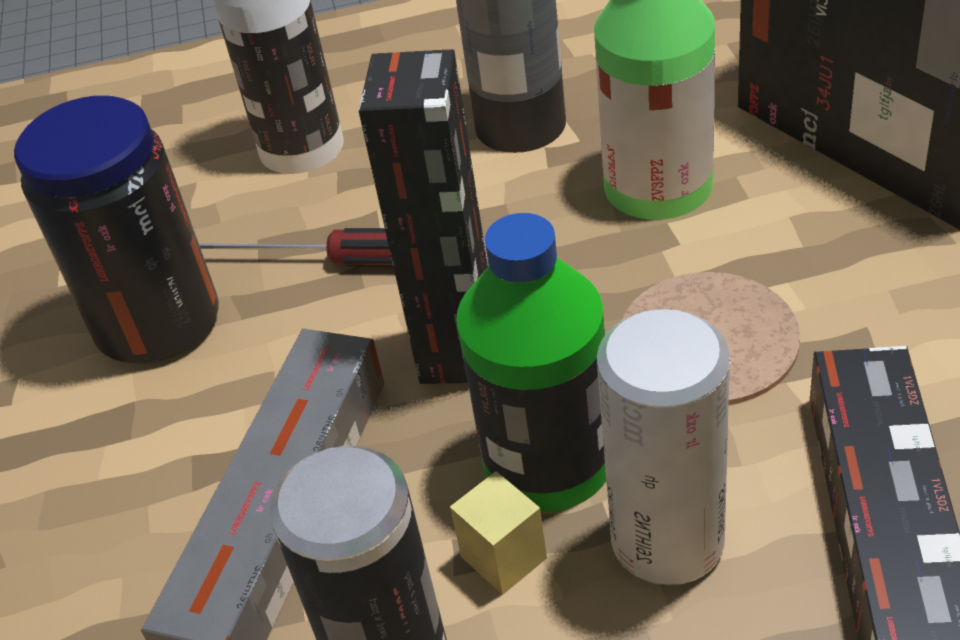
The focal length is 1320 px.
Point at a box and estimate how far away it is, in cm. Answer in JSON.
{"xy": [425, 198], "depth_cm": 61.7}
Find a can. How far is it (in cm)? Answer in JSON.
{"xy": [665, 443], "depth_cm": 53.0}
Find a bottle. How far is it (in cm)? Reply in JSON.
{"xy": [535, 365], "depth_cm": 57.0}
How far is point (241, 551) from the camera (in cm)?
60.4
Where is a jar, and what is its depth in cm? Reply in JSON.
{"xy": [117, 227], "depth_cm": 67.4}
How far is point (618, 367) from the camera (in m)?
0.526
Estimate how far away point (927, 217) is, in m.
0.758
